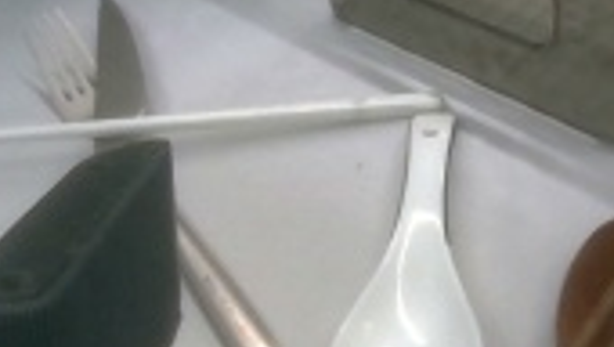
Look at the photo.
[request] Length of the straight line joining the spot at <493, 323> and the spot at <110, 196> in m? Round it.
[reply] ~0.17 m
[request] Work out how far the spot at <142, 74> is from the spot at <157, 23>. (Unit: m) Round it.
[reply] ~0.04 m
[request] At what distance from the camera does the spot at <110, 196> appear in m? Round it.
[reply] ~0.08 m
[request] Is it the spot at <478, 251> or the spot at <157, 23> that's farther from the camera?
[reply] The spot at <157, 23>
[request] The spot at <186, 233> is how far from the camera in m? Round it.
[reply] ~0.28 m
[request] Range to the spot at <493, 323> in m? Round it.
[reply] ~0.24 m
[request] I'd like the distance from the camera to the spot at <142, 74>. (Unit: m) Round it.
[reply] ~0.34 m
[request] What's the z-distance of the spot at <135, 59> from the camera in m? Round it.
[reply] ~0.34 m
